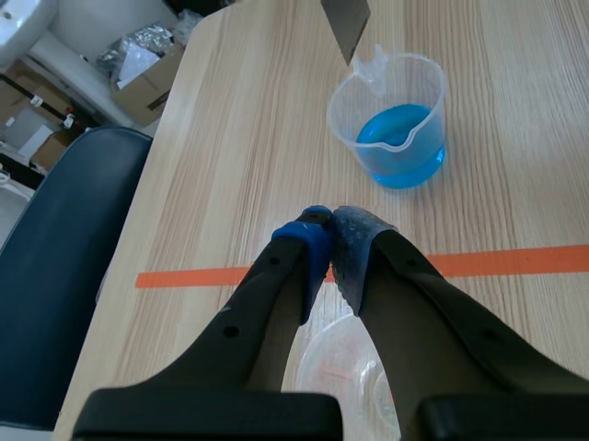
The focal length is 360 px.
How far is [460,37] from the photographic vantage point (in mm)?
391

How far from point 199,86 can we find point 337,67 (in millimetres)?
253

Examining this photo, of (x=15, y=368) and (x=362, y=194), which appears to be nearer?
(x=362, y=194)

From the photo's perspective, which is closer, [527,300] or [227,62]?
[527,300]

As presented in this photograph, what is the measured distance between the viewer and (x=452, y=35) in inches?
15.63

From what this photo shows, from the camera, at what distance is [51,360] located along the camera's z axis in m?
0.472

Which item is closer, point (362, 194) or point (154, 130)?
point (362, 194)

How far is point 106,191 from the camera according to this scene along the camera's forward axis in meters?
0.557

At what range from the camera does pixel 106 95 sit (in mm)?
2104

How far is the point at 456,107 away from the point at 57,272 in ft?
1.817

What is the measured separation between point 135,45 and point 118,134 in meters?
1.838

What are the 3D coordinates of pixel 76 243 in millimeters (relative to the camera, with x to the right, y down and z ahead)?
(-327, 24, 532)

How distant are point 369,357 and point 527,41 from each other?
1.109 ft

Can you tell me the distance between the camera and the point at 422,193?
0.329 meters

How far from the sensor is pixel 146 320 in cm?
41.2

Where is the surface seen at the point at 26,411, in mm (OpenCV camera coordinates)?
(-332, 226, 438)

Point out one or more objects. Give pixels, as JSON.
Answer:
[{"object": "blue beaker", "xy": [396, 124]}]

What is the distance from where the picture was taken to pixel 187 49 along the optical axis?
0.677 m
